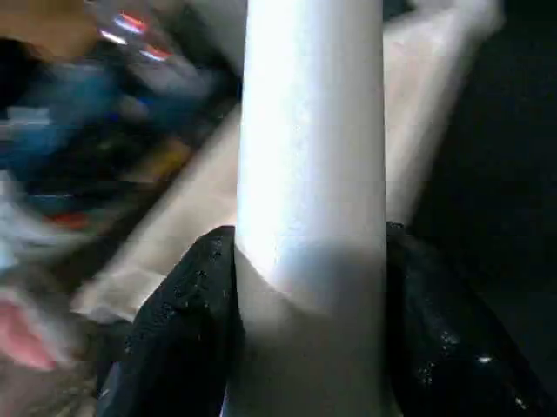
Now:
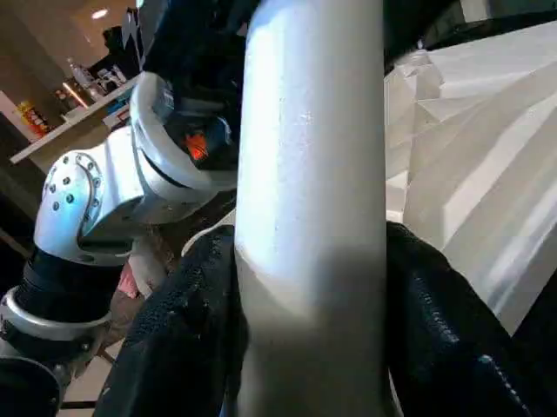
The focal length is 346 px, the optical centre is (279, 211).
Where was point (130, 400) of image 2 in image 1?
on the gripper
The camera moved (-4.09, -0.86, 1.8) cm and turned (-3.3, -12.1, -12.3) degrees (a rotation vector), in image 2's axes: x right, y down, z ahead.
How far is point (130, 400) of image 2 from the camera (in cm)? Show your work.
Same point in image 1: it moves with the camera, so can't triangulate
Depth by eye ≈ 5.2 cm
